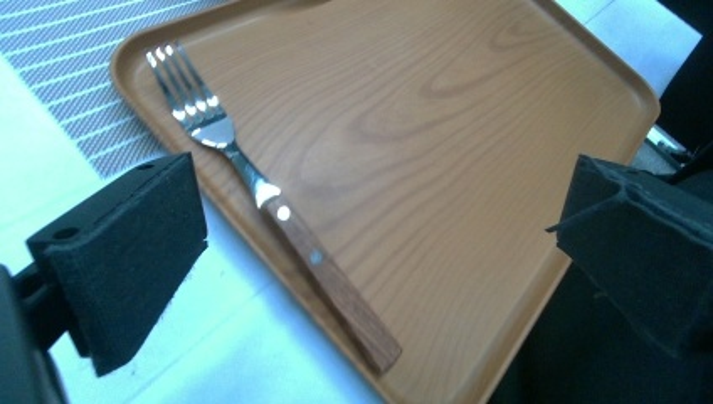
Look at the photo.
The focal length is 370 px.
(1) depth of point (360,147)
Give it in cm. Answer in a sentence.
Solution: Relative to the camera, point (360,147) sits at a depth of 22.5 cm.
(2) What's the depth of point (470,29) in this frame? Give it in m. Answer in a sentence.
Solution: Point (470,29) lies at roughly 0.312 m from the camera.
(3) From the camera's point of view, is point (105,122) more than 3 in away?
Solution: yes
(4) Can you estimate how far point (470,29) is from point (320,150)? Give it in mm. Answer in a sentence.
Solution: The segment joining point (320,150) and point (470,29) has a length of 193 mm.
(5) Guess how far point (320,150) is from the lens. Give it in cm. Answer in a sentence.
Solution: Along the camera's viewing axis, point (320,150) is 21.6 cm out.
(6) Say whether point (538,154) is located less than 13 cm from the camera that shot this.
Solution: no
